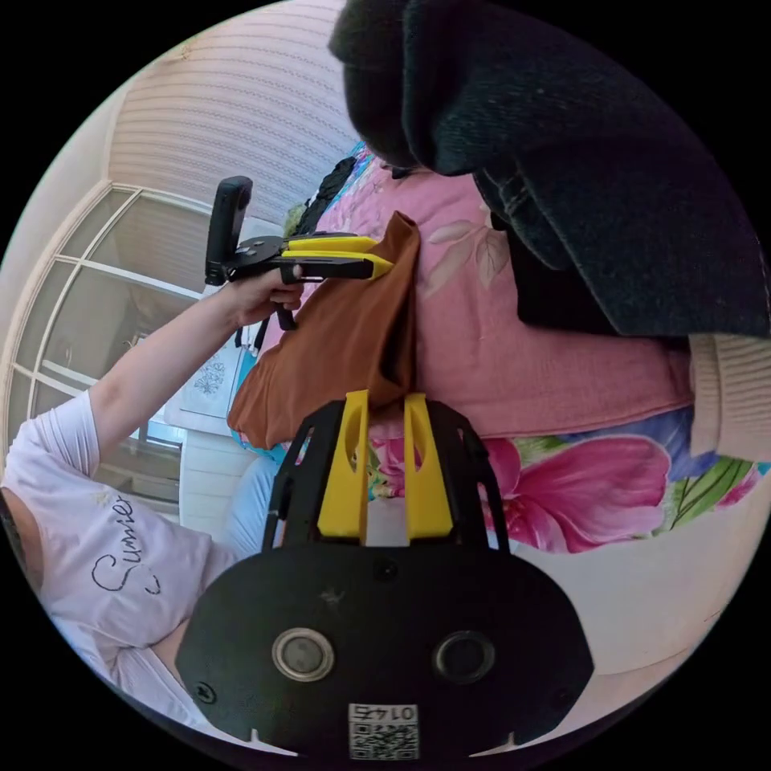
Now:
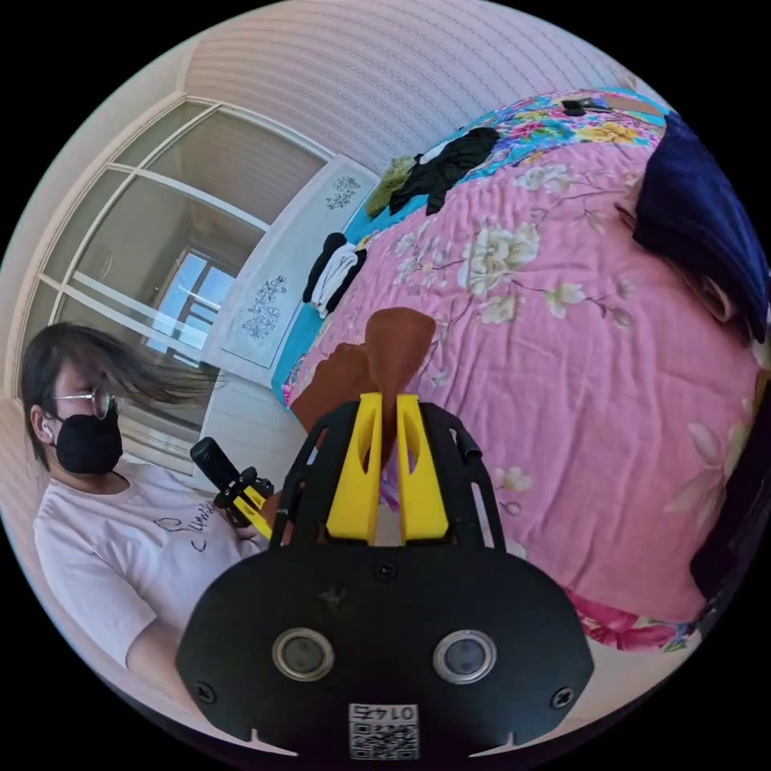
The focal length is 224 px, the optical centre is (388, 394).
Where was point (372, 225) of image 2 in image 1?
hidden
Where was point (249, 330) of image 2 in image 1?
[201, 388]
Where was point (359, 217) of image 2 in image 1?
hidden
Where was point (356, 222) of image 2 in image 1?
hidden
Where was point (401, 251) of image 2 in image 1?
hidden
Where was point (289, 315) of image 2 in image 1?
[233, 365]
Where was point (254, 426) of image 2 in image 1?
[226, 478]
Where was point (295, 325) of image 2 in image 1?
[239, 374]
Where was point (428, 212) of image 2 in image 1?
hidden
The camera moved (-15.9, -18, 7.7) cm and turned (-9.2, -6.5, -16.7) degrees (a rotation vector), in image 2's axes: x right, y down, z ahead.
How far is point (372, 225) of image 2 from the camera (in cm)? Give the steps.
Match in image 1: hidden, so can't triangulate
Estimated depth ≈ 96.9 cm
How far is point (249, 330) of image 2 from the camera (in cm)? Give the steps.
Match in image 1: (201, 388)
Lens distortion: too large to triangulate
Estimated depth ≈ 114.2 cm
